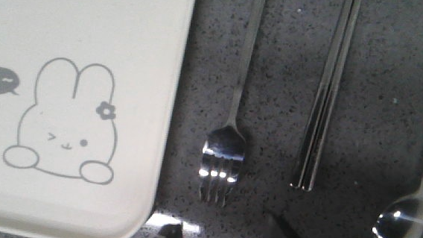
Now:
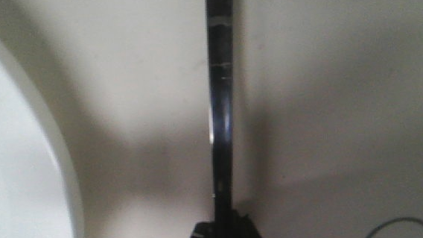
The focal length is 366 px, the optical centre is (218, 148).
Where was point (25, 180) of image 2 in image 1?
out of view
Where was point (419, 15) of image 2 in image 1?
out of view
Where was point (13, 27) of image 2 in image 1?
out of view
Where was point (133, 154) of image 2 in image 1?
out of view
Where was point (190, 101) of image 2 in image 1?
out of view
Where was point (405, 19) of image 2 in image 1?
out of view
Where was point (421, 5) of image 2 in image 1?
out of view
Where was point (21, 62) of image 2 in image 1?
out of view
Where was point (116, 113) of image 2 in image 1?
out of view
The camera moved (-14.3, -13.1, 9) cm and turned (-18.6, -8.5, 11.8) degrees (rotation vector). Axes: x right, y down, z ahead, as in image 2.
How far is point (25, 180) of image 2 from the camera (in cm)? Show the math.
Match in image 1: out of view, so can't triangulate
Depth by eye ≈ 12.7 cm
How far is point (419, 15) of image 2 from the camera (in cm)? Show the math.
Match in image 1: out of view, so can't triangulate
Depth by eye ≈ 10.3 cm
